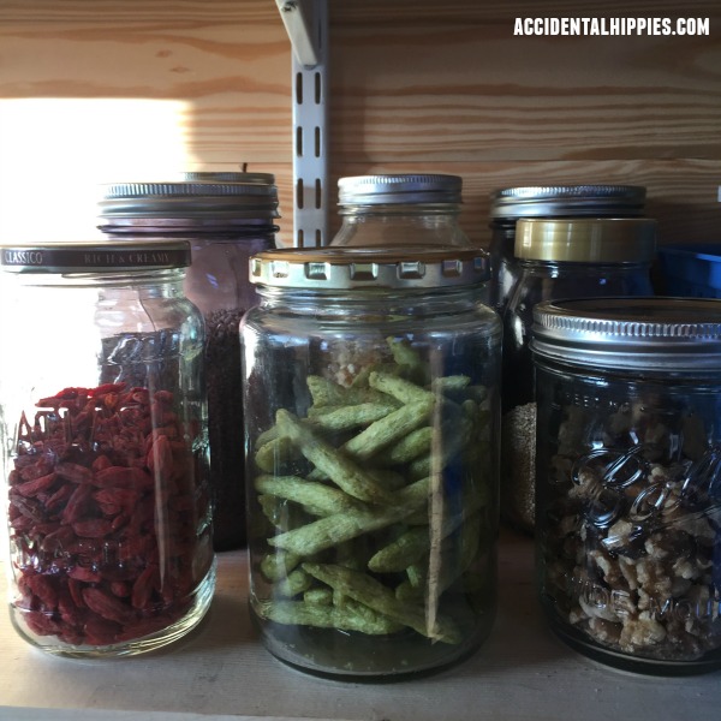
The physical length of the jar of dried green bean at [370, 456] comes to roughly 15.9 centimeters.
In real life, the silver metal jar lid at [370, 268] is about 8.3 centimeters long.
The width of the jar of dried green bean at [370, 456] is 9.3 centimeters.
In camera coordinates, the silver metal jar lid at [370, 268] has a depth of 40.6 centimeters.
